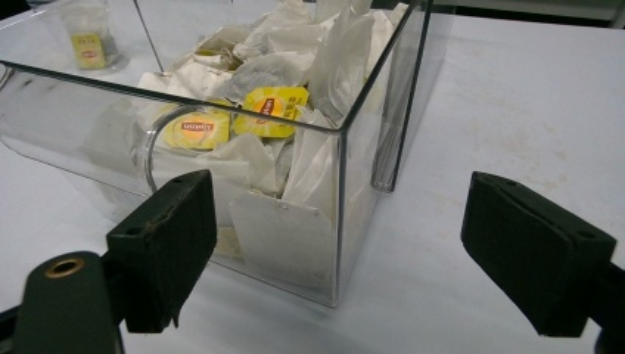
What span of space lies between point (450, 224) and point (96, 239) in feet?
0.635

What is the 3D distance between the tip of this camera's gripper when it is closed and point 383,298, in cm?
6.3

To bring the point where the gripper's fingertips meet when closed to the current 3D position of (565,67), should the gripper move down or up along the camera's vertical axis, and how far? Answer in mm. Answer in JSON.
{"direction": "up", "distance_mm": 103}

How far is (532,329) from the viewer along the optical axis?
0.133 meters

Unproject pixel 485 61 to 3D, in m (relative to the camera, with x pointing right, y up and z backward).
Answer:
(0.160, 0.107, -0.294)

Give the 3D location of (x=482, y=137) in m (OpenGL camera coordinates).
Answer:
(0.117, 0.027, -0.218)

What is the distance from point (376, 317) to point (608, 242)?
0.318 feet

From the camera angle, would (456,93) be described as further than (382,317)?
Yes

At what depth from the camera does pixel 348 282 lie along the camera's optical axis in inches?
5.87

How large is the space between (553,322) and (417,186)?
127 mm

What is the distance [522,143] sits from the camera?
0.212 metres

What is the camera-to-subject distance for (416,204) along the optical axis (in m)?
0.182

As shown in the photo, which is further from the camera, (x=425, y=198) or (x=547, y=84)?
(x=547, y=84)

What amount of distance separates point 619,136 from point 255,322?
259mm

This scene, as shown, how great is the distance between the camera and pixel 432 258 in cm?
15.8

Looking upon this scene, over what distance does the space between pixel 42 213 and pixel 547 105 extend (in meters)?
0.355

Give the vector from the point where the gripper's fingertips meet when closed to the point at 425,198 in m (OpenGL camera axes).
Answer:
(0.056, -0.006, -0.072)

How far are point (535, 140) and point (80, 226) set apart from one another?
29.1cm

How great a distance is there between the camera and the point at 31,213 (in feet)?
0.633

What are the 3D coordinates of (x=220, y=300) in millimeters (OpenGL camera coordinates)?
(-43, -58, -149)

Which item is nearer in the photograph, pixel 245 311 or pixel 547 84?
pixel 245 311

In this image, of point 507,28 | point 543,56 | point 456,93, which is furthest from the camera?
point 507,28

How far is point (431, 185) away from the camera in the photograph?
191 mm

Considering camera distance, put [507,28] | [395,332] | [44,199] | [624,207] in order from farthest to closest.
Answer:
[507,28] > [44,199] > [624,207] > [395,332]

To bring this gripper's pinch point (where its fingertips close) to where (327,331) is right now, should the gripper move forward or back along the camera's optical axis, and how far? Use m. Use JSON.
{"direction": "forward", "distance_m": 0.024}

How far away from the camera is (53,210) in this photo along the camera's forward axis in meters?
0.193

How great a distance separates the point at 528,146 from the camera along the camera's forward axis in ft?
0.689
